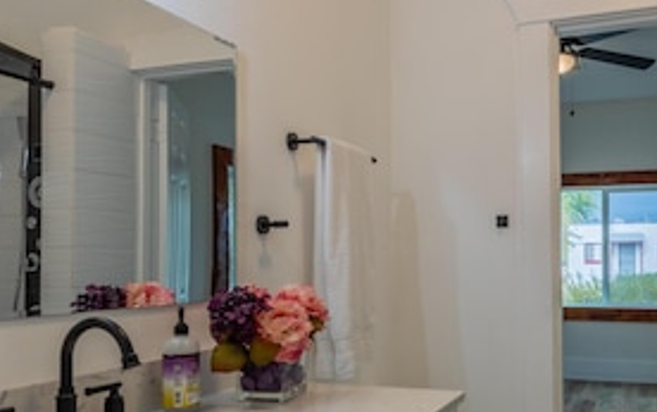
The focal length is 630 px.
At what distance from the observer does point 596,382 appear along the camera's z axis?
5.52m

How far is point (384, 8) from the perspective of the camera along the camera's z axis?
2556 millimetres

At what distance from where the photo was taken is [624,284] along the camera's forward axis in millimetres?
5623

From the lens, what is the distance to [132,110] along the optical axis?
4.77 feet

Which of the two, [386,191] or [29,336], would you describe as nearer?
[29,336]

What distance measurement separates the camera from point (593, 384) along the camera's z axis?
17.9ft

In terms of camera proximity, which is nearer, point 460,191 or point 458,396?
point 458,396

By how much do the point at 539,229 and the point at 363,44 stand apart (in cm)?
91

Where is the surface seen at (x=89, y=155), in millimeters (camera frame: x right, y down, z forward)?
(-437, -81, 1344)

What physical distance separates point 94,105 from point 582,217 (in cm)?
541

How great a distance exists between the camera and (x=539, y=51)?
2.26 meters

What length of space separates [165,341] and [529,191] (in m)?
1.36

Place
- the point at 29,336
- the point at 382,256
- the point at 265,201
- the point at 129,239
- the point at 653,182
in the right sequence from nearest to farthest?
1. the point at 29,336
2. the point at 129,239
3. the point at 265,201
4. the point at 382,256
5. the point at 653,182

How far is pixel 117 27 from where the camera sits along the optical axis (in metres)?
1.44

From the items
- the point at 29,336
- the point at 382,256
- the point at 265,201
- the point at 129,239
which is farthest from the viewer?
the point at 382,256

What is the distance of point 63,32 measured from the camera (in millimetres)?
1330

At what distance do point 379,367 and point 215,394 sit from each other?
2.71ft

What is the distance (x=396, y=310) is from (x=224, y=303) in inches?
42.5

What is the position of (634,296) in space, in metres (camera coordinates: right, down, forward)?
(2.93, 0.84, 5.56)

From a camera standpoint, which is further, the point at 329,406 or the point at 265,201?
the point at 265,201

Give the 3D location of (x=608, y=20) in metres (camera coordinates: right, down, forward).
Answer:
(0.98, -0.64, 2.18)

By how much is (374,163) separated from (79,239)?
1.17 meters

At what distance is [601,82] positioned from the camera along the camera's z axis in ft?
16.6
